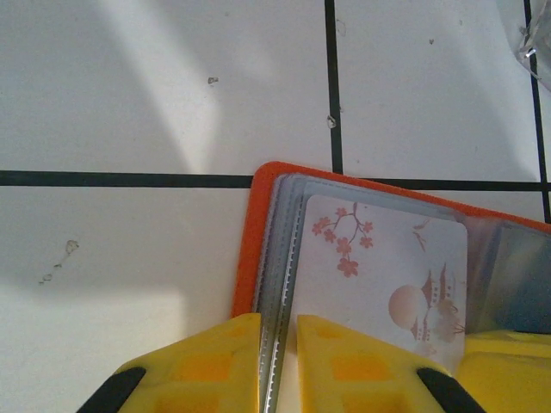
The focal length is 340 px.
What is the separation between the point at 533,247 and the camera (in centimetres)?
13.1

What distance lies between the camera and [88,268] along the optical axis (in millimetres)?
90

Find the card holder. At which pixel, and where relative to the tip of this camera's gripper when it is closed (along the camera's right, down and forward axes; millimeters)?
[248,258], offset (-9, -19, 8)

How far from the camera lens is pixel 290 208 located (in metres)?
0.101

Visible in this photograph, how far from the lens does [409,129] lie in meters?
0.126

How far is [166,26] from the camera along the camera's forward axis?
0.332 ft

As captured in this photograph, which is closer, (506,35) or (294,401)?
(294,401)

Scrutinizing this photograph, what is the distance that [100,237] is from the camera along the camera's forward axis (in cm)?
9.1

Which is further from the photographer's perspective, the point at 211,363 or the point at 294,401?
the point at 294,401

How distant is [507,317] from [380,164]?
0.074 meters

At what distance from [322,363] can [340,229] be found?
45mm

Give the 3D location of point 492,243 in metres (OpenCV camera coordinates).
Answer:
(0.082, 0.013, 0.126)

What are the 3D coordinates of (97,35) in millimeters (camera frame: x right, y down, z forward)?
(-50, -49, 95)

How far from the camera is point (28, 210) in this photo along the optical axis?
0.285 feet

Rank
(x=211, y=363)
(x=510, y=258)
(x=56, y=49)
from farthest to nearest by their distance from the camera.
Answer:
(x=510, y=258) → (x=56, y=49) → (x=211, y=363)

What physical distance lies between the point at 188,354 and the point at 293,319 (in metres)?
0.035

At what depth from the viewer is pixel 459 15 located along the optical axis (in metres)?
0.138

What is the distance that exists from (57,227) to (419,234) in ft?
0.349
